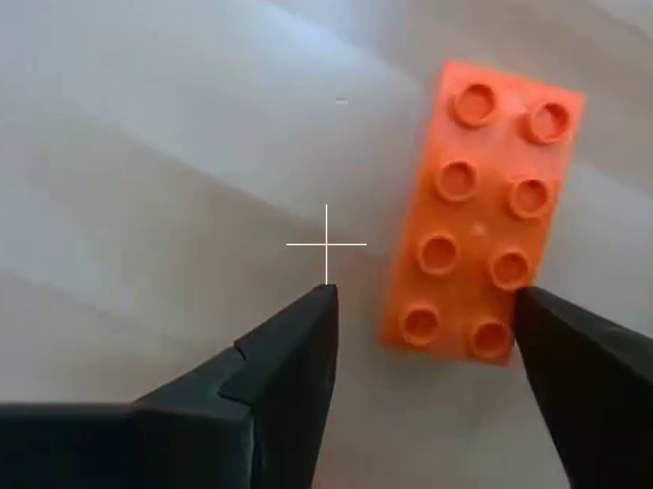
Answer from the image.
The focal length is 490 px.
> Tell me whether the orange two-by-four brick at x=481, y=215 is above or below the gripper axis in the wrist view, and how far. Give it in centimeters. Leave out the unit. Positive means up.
+2.1
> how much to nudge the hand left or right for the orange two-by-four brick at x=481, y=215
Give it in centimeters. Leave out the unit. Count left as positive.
-1.0
